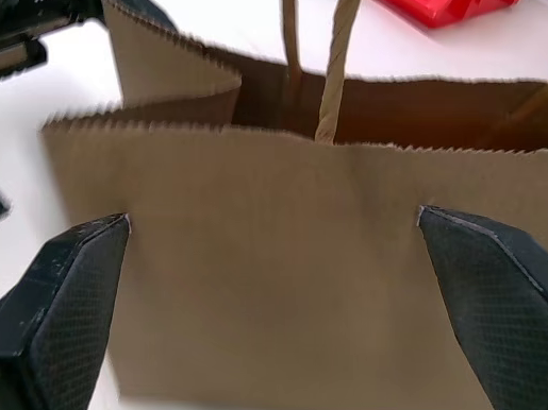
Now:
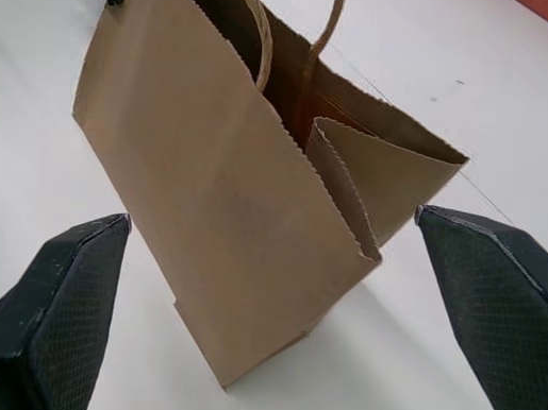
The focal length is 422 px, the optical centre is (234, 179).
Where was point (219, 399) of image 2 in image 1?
out of view
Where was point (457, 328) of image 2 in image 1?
on the gripper
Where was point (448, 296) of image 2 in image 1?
on the gripper
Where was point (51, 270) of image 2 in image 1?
on the gripper
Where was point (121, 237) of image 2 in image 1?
on the gripper
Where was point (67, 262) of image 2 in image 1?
on the gripper
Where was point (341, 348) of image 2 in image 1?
out of view
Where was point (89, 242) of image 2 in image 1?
on the gripper
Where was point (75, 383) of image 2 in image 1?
on the gripper
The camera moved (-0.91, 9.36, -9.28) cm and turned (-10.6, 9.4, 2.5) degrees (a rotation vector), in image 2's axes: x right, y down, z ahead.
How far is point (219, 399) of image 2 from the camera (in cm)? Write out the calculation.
Match in image 1: out of view, so can't triangulate
Depth by eye ≈ 20.4 cm
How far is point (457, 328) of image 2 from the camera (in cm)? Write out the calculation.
Match in image 1: it moves with the camera, so can't triangulate
Depth by eye ≈ 8.6 cm
